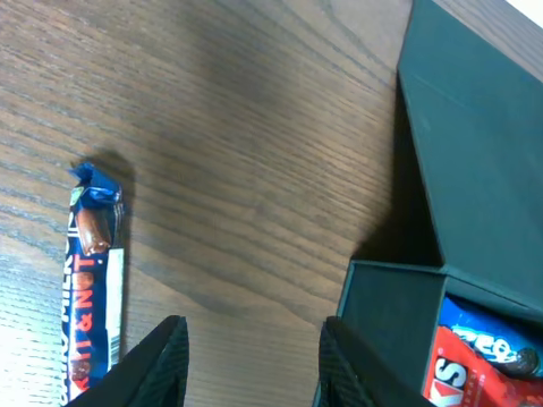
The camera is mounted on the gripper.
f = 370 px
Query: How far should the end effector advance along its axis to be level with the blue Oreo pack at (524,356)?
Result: ~126 mm.
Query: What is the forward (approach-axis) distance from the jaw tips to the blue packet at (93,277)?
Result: ~76 mm.
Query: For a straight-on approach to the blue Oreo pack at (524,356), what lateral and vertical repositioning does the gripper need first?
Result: 206 mm to the right and 151 mm down.
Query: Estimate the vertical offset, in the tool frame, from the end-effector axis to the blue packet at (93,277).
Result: 40 mm down.
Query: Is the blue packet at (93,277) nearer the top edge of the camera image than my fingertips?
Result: Yes.
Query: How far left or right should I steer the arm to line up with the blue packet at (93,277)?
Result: 77 mm to the left.
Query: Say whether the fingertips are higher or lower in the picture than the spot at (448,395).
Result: Higher.
